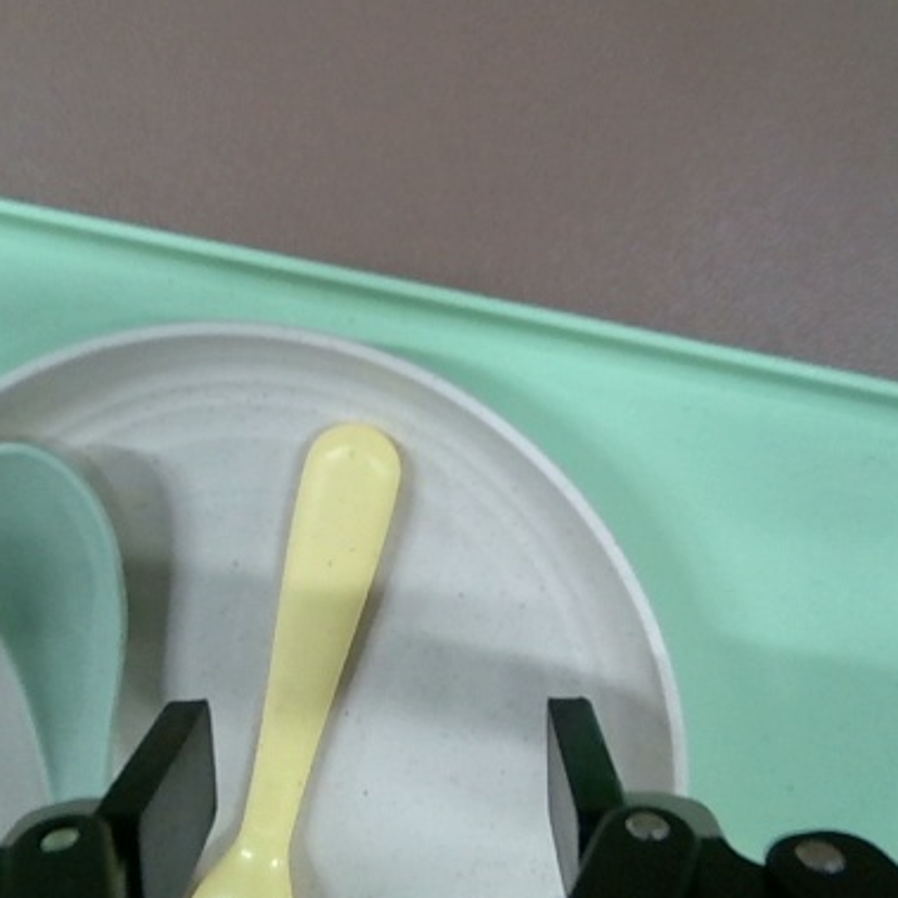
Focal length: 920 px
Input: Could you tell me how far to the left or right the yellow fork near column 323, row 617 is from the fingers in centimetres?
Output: Left 1.6 cm.
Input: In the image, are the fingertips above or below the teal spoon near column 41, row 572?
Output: Below.
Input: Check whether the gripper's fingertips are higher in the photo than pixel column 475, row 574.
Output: No.
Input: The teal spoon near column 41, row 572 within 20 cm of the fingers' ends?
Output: Yes.
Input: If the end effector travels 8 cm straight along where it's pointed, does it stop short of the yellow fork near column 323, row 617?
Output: No.
